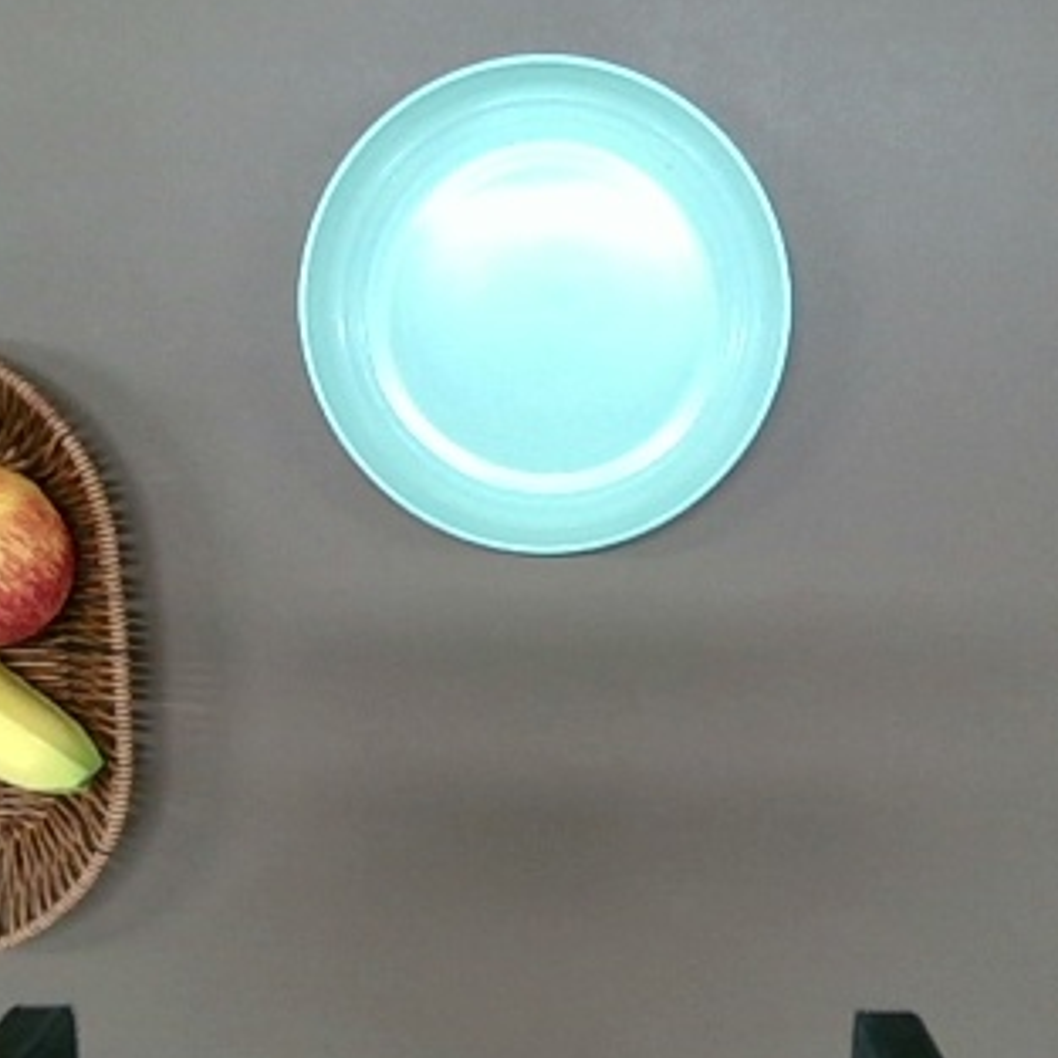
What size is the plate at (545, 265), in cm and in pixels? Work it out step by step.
True span ~ 19.8 cm
Opposite edges: (370, 129), (719, 478)
Span in pixels = sqrt((719 - 370)**2 + (478 - 129)**2) = 494 px
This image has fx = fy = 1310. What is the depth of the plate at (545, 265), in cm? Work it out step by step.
Distance = focal length * true span / span in pixels = 1310 * 19.8 / 494 = 52.5 cm
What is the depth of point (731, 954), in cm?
58.4
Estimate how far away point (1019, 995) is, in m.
0.58
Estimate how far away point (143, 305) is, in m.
0.56
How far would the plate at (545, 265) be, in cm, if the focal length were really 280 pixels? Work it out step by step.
Distance = focal length * true span / span in pixels = 280 * 19.8 / 494 = 11.2 cm
